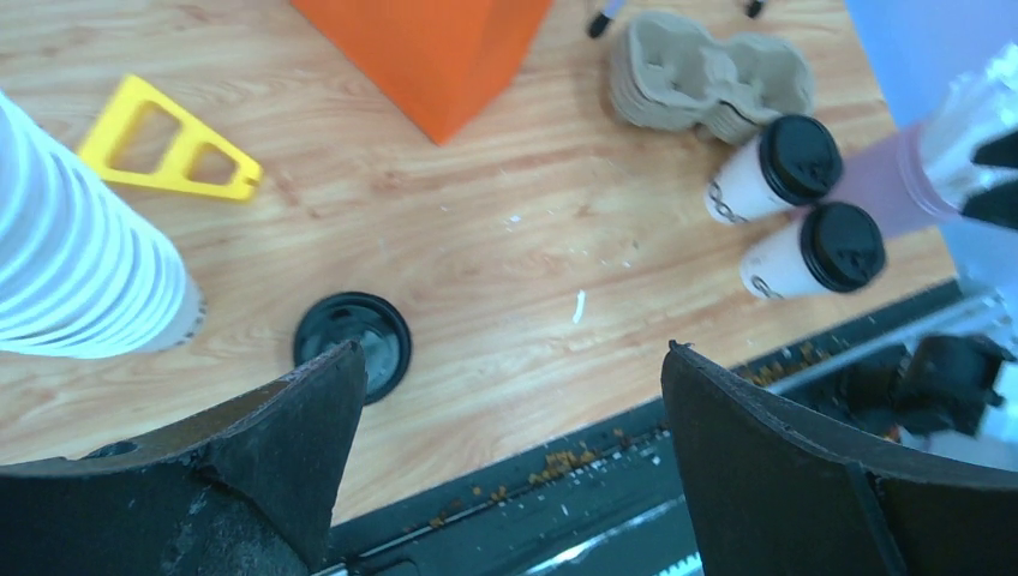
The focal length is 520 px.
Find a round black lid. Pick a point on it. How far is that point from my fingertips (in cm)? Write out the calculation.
Where the fingertips would meet: at (513, 353), depth ≈ 14.9 cm
Round black lid: at (354, 317), depth ≈ 42.4 cm
Forward = object depth - fingertip depth = 42.4 - 14.9 = 27.5 cm
Right of the fingertips ≈ -13.2 cm
Down from the fingertips ≈ 0.2 cm
Distance = sqrt(forward^2 + right^2 + down^2) = sqrt(27.5^2 + (-13.2)^2 + 0.2^2) = 30.5 cm
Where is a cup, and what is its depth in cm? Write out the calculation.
Position in the image: (821, 257)
Edges: (791, 224), (832, 291)
Apparent span = sqrt((832 - 791)^2 + (291 - 224)^2) = 79 px
Real span ≈ 7.3 cm
Depth = focal length * real span / apparent span = 520 * 7.3 / 79 = 48.1 cm
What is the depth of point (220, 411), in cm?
9.4
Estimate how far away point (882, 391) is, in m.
0.532
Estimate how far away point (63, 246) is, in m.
0.193
